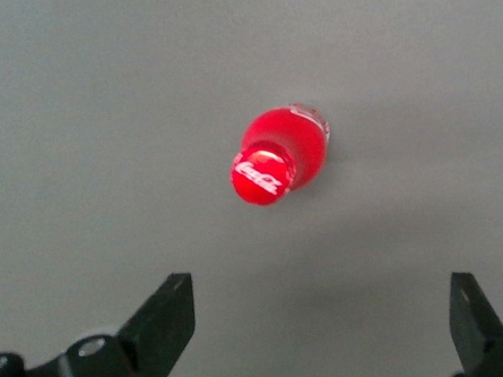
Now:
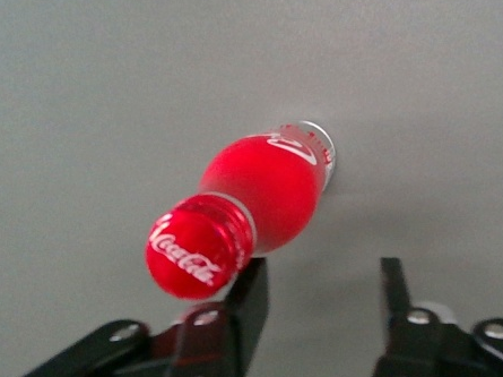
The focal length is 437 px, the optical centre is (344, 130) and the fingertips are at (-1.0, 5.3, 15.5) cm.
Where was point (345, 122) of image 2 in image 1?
[338, 102]
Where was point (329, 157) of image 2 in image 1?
[327, 129]
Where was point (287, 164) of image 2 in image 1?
[305, 124]
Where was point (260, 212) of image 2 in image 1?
[297, 155]
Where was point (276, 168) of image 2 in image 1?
[299, 126]
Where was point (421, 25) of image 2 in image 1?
[397, 24]
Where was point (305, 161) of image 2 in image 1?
[317, 126]
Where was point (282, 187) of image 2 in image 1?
[304, 140]
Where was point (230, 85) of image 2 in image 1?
[243, 73]
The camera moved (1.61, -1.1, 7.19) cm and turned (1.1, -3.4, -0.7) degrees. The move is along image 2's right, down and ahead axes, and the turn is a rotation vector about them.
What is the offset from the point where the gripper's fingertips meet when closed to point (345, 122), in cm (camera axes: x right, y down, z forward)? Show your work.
Match in image 1: (338, 102)
Lens distortion: small
Corrected for the turn = (338, 102) rotated by (-1.1, 3.4, 0.7) degrees = (364, 110)
Disparity in x = 364 - 345 = 19 px
Pixels from centre = 364 - 344 = 20 px
Depth = (focal length * move right - pixels from centre * move ahead) / disparity = (437 * 1.61 - 20 * 7.19) / 19 = (703.57 - 143.8) / 19 = 559.77 / 19 = 29.5 cm
Right of the camera = (x - centre x) * depth / focal length = (345 - 344) * 29.5 / 437 = 0.1 cm
Down from the camera = (y - centre y) * depth / focal length = (122 - 130) * 29.5 / 437 = -0.5 cm
Offset = (right, down, depth) - fingertips = (0.1, -0.5, 29.5) - (-1.0, 5.3, 15.5) = (1.1, -5.8, 14.0) cm
If I closed now, would that point be between the fingertips? no
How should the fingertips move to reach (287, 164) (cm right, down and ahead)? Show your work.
Match in image 1: (305, 124)
Lens distortion: small
Corrected for the turn = (305, 124) rotated by (-1.1, 3.4, 0.7) degrees = (331, 132)
Disparity in x = 331 - 287 = 44 px
Pixels from centre = 331 - 344 = -13 px
Depth = (focal length * move right - pixels from centre * move ahead) / disparity = (437 * 1.61 - (-13) * 7.19) / 44 = (703.57 - (-93.47)) / 44 = 797.04 / 44 = 18.1 cm
Right of the camera = (x - centre x) * depth / focal length = (287 - 344) * 18.1 / 437 = -2.4 cm
Down from the camera = (y - centre y) * depth / focal length = (164 - 130) * 18.1 / 437 = 1.4 cm
Offset = (right, down, depth) - fingertips = (-2.4, 1.4, 18.1) - (-1.0, 5.3, 15.5) = (-1.4, -3.9, 2.6) cm
If I closed now, would that point be between the fingertips? no
